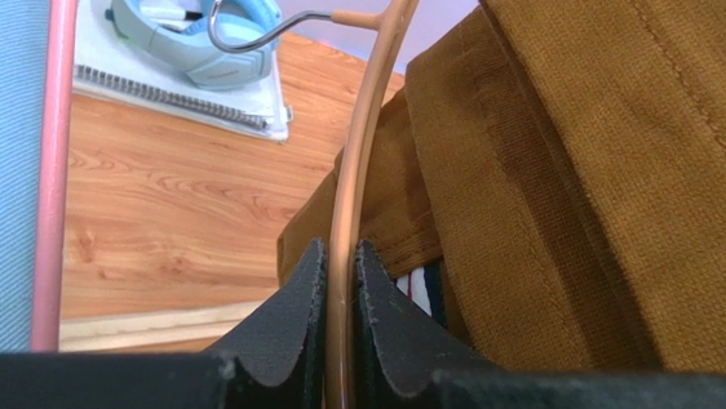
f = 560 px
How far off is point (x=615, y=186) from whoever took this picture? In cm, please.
9.7
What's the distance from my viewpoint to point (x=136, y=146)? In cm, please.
60.5
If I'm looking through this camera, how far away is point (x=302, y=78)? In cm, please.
84.3
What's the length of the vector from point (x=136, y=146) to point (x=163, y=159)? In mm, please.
32
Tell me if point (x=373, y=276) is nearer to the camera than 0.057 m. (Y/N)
N
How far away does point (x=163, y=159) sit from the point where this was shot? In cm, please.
61.8
